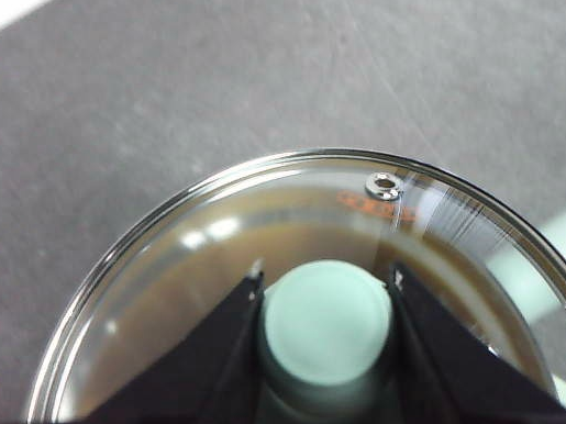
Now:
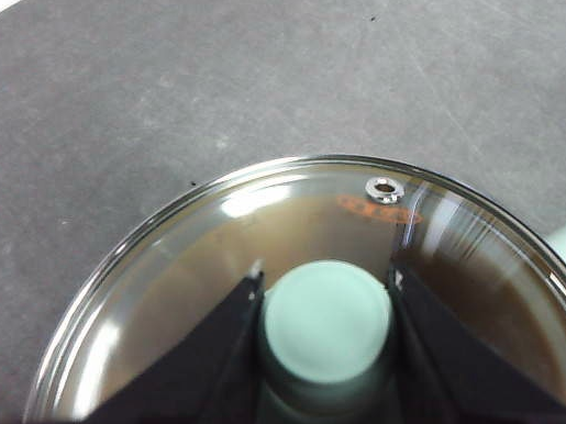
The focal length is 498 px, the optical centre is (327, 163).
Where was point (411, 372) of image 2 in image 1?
on the gripper
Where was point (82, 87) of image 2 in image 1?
[58, 116]
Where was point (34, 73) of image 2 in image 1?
[10, 103]
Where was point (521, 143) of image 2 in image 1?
[487, 158]
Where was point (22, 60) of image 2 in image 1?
out of view
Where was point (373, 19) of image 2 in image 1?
[343, 40]
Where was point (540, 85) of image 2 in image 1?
[504, 100]
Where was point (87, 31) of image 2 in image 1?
[62, 60]
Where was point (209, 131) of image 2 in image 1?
[184, 156]
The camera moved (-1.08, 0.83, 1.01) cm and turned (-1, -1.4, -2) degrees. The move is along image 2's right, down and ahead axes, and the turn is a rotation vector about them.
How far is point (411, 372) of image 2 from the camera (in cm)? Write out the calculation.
Same point in image 1: it moves with the camera, so can't triangulate
Estimated depth ≈ 9.7 cm
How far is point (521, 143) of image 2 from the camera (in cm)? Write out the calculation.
Same point in image 1: (487, 158)
Lens distortion: small
With the camera's turn undone = (487, 158) rotated by (1, 1.4, 2) degrees = (501, 155)
Disparity in x = 501 - 521 = -20 px
Pixels from centre = 501 - 327 = 174 px
Depth = (focal length * move right - pixels from centre * move ahead) / disparity = (498 * (-1.08) - 174 * 1.01) / (-20) = (-537.84 - 175.74) / (-20) = -713.58 / (-20) = 35.7 cm
